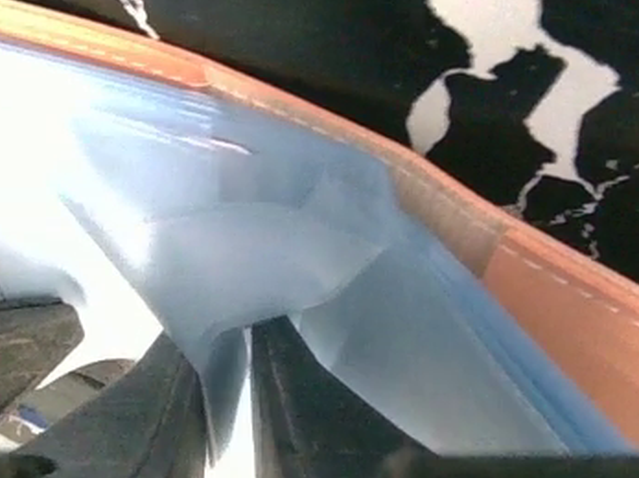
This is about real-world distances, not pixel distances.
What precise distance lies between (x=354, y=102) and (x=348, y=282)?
2.5 cm

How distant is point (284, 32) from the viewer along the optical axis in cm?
9.3

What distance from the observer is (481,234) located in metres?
0.097

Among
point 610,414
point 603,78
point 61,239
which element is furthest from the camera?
point 61,239

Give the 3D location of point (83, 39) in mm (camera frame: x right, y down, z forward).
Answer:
(-32, -27, 104)

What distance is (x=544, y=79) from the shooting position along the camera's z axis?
8.5cm

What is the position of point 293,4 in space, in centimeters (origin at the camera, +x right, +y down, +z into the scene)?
(-0.3, -2.7, 8.9)

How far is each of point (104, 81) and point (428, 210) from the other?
0.151ft

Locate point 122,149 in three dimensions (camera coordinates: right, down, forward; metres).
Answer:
(-0.028, -0.013, 0.111)

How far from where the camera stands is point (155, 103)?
10.4 cm

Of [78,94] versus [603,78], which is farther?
[78,94]

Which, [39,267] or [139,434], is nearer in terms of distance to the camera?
[139,434]

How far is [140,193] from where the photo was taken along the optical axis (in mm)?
115

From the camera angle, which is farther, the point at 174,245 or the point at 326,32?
the point at 174,245

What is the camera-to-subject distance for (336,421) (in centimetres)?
8.9

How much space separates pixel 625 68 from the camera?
0.080 metres

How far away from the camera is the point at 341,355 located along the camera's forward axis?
0.390 feet

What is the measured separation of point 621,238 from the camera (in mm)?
99

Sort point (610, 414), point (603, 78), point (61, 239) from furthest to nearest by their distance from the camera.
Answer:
point (61, 239) > point (610, 414) > point (603, 78)

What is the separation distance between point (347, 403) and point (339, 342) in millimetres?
26

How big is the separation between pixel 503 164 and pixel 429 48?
0.71 inches
